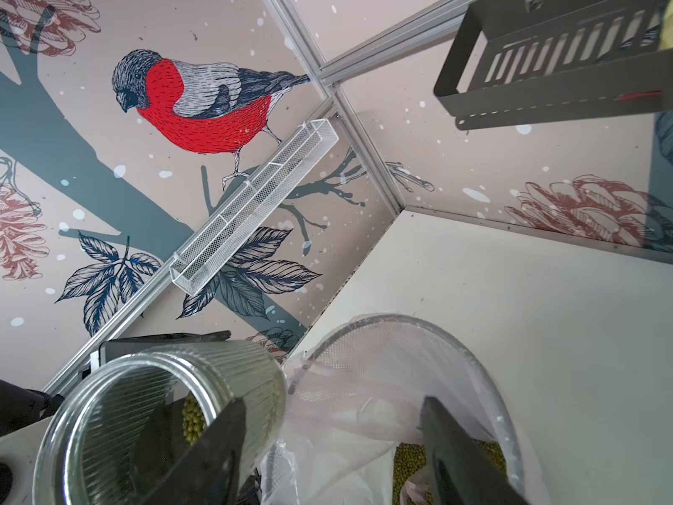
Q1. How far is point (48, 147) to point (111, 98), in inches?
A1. Close to 5.1 inches.

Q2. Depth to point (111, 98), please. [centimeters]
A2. Estimated at 50.5 centimeters.

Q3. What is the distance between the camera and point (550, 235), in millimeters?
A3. About 578 millimeters from the camera.

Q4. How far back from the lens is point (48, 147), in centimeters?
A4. Close to 47.7 centimeters.

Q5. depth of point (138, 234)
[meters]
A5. Maybe 0.577 meters.

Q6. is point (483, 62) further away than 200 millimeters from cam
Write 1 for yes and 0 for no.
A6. 1

